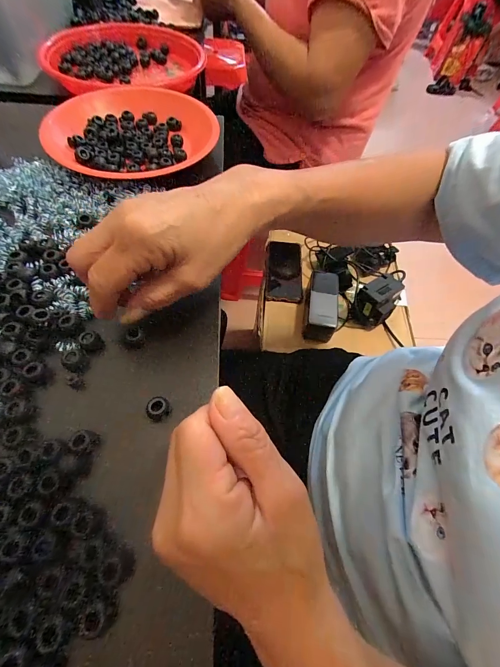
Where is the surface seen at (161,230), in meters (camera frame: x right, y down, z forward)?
(-0.052, -0.060, 0.170)

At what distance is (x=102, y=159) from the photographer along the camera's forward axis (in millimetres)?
333

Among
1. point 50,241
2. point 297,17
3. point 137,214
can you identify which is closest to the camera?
point 137,214

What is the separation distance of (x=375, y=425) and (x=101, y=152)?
0.42 meters

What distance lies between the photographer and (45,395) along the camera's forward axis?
20.2 centimetres

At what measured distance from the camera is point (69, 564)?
0.15 metres

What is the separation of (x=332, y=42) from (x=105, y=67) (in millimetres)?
373

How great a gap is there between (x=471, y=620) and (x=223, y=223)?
0.892ft

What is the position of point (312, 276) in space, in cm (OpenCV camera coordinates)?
(12.5, -11.4, 58.1)

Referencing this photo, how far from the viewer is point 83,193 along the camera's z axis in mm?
309

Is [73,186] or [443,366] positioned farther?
[73,186]

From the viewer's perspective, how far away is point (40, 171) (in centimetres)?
31.2

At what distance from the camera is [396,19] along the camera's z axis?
49.6 cm

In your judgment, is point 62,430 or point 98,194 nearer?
point 62,430

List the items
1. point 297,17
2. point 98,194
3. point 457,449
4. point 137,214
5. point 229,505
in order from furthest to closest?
point 297,17 > point 98,194 > point 457,449 > point 137,214 > point 229,505

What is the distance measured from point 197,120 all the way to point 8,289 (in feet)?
1.03

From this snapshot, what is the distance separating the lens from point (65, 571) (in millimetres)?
153

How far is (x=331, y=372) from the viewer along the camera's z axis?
440 mm

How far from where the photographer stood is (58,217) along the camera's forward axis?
0.950 feet

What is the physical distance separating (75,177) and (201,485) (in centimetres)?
34.2

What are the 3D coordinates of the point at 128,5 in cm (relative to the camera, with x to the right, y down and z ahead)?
(-27.1, -73.1, 65.0)

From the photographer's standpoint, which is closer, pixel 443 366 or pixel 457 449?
pixel 457 449

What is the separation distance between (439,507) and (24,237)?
40.6 centimetres
